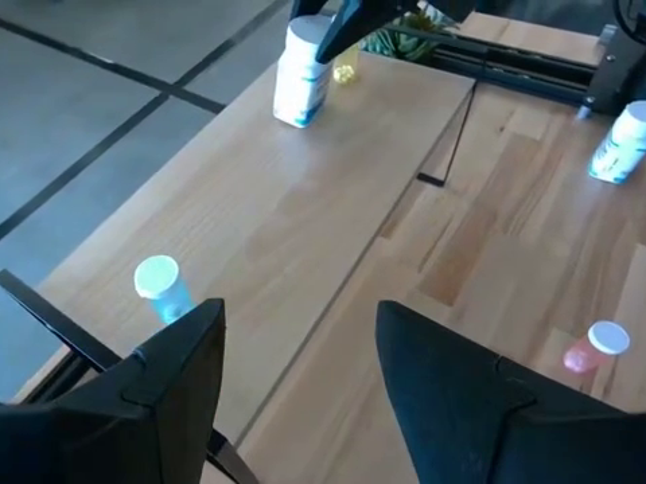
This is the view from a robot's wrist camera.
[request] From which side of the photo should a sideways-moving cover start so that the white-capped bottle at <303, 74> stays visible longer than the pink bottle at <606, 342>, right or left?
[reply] right
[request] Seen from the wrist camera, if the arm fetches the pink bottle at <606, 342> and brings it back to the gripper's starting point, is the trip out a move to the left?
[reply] no
